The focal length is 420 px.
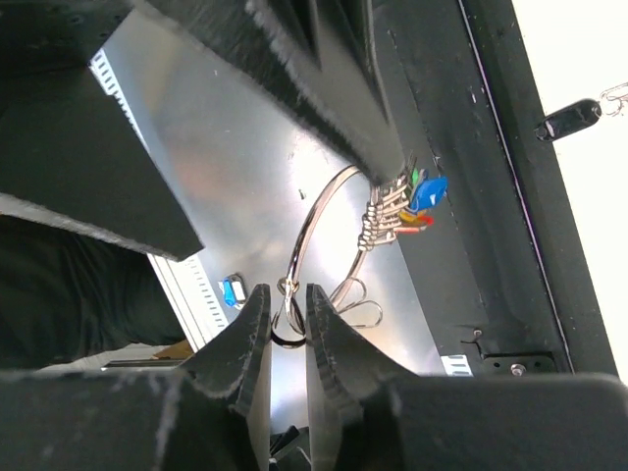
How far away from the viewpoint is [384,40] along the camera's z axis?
16.01 inches

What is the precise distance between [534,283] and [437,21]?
262mm

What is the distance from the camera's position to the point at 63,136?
5.26 inches

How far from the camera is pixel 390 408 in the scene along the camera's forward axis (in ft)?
0.121

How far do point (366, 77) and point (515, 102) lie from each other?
327mm

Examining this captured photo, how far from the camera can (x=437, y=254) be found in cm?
46.0

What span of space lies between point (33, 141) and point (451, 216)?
38.5 centimetres

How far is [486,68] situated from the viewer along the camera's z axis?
379 mm

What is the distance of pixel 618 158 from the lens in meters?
0.351

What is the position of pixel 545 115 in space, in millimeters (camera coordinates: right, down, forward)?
(195, -102, 367)

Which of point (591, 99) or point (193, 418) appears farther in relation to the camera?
point (591, 99)

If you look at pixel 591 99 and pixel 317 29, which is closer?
pixel 317 29

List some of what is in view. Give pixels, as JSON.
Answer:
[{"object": "keyring", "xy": [305, 235]}]

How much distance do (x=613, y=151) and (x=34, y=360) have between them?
1.002 m

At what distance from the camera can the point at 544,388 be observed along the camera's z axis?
3.3 cm

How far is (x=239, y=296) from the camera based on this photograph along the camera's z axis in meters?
0.640

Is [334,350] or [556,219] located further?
[556,219]

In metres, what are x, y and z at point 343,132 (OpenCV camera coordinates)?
(0.006, -0.022, 0.091)
